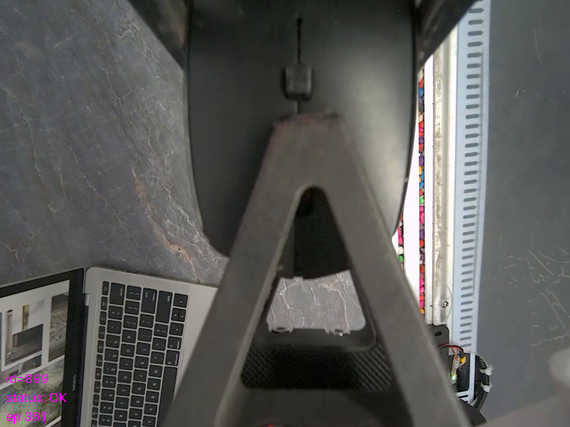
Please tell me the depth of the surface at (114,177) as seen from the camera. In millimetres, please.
About 373 millimeters.
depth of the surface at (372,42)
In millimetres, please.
About 71 millimeters.
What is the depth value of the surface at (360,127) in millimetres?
About 73 millimeters.
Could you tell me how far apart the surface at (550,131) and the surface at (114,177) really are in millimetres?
About 543 millimeters.
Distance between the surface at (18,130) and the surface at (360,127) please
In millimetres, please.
About 424 millimeters.
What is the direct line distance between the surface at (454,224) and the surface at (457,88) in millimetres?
About 159 millimeters.
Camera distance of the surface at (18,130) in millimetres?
About 361 millimeters.
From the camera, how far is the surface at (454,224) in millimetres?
About 395 millimeters.
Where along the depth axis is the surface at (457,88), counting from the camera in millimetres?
About 366 millimeters.
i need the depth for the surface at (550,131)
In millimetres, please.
About 380 millimeters.
